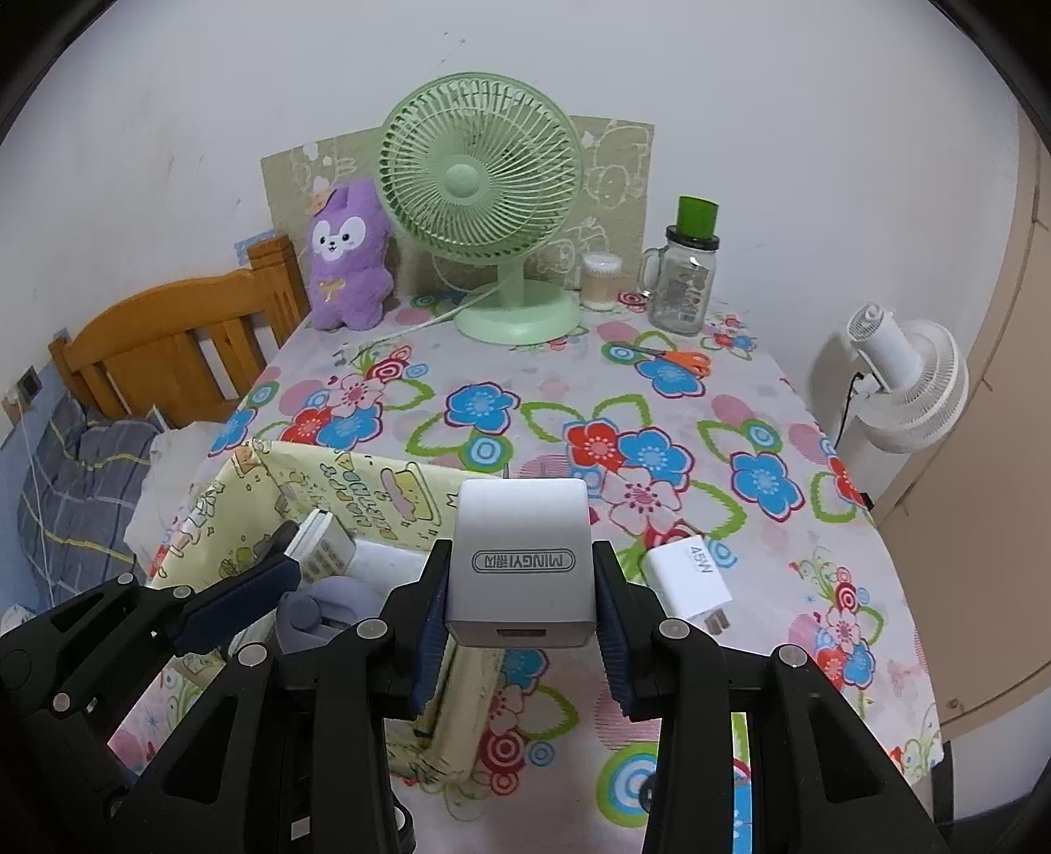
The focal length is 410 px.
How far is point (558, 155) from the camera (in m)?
0.294
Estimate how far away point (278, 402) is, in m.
0.420
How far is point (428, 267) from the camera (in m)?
0.578
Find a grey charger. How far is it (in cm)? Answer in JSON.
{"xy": [519, 565], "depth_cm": 10.1}
